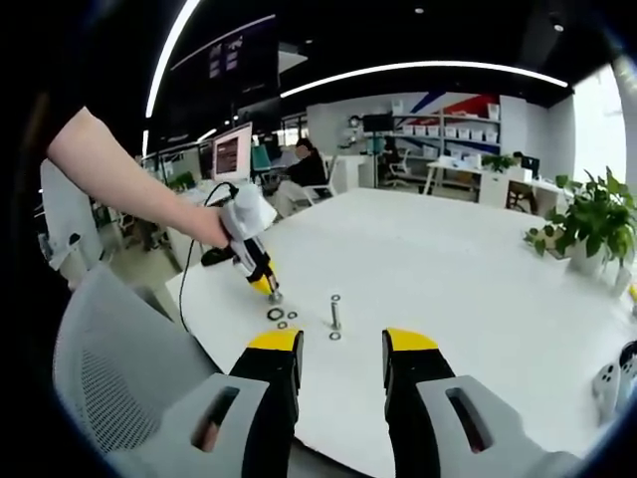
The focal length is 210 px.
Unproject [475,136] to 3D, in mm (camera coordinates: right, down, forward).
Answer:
(3200, -2324, 3647)

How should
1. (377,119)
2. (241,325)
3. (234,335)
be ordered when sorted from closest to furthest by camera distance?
1. (234,335)
2. (241,325)
3. (377,119)

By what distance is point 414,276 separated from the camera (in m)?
0.46

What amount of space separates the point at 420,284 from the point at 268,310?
33.0 cm

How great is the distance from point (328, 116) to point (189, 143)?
3.98 meters

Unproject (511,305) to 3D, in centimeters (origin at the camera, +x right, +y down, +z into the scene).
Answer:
(37.4, 14.4, 31.6)

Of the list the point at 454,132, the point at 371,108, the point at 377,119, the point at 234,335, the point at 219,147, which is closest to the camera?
the point at 234,335

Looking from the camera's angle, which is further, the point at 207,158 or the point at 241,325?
the point at 207,158

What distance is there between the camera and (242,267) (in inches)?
13.08

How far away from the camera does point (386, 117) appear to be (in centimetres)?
350.7

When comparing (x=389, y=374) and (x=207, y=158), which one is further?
(x=207, y=158)

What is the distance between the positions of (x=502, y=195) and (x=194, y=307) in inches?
122.48

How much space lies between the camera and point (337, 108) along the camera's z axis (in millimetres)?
5259

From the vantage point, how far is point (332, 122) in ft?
18.05

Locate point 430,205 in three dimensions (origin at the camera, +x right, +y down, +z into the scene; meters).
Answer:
(0.460, -0.158, 0.947)

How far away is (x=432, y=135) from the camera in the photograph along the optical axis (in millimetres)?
4316

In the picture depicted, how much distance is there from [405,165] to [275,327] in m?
4.91

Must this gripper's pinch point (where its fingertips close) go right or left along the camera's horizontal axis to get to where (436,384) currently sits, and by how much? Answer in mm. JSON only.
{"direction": "right", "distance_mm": 24}

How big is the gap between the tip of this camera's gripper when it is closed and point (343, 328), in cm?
24.0

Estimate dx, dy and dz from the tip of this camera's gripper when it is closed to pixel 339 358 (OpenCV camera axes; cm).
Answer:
(-0.5, 13.0, 16.0)

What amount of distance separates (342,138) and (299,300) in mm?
5916

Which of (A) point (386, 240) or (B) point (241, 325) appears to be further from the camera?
(A) point (386, 240)

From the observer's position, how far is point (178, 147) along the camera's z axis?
3729 mm

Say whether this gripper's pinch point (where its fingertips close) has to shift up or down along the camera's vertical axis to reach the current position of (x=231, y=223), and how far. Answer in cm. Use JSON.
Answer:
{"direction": "up", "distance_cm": 7.8}

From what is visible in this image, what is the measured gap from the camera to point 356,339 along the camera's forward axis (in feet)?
1.05

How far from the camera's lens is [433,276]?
45.3 centimetres

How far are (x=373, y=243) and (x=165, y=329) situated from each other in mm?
572
